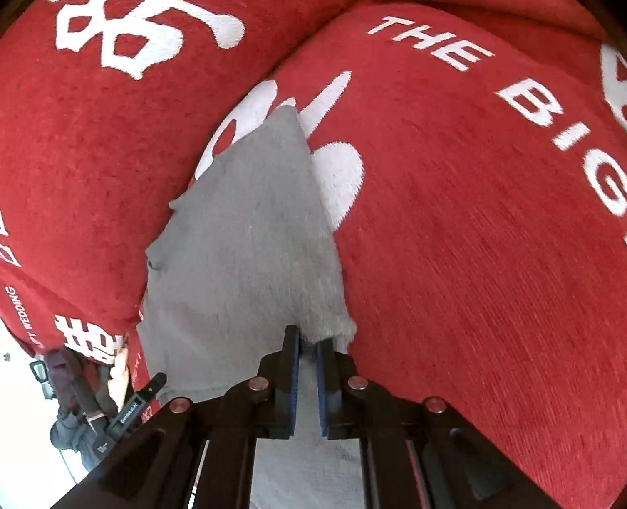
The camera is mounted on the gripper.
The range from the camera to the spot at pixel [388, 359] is 11.0 cm.
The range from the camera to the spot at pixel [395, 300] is 11.3 cm.
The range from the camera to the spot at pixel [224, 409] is 6.1 cm.
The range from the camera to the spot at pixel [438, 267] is 10.2 cm.
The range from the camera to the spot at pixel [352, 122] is 13.9 cm.
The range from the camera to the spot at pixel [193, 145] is 23.2 cm.
